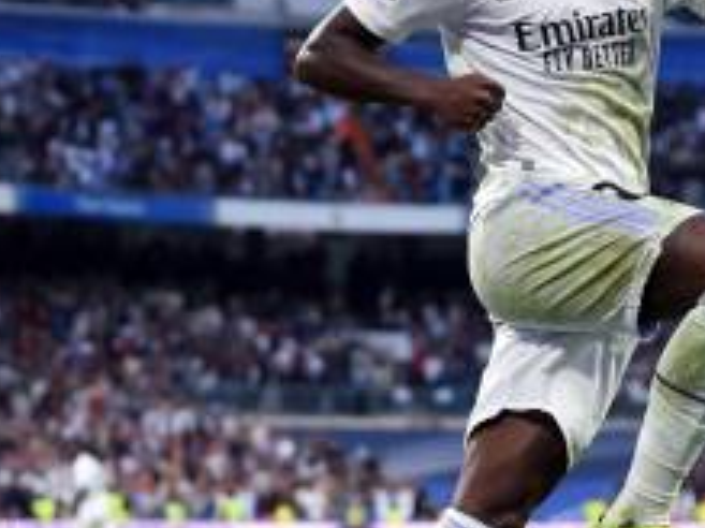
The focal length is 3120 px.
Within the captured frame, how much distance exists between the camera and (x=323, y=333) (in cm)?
6657

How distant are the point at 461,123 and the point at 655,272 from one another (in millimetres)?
689

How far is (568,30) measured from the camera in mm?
8455

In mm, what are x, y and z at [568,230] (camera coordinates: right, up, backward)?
(574, 90, -8288)

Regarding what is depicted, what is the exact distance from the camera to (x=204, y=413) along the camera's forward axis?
61374 millimetres

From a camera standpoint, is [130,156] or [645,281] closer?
[645,281]

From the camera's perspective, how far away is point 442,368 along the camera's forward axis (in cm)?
6469

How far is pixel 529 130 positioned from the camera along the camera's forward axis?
27.9 ft

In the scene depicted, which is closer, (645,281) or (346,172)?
(645,281)

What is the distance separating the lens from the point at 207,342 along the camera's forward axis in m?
64.5

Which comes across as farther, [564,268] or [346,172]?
[346,172]

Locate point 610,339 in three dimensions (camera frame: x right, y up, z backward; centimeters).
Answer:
(70, -21, -848)

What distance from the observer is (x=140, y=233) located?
221ft

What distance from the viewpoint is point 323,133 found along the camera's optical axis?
218ft

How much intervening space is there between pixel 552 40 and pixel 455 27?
29 cm

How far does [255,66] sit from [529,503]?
59.2 m

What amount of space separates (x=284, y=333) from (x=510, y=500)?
57.9 meters

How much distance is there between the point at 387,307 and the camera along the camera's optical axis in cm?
6736

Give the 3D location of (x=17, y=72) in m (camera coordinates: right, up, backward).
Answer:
(-6.92, 3.96, -65.30)

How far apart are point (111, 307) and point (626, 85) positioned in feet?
186

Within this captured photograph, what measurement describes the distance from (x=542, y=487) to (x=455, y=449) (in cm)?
5434
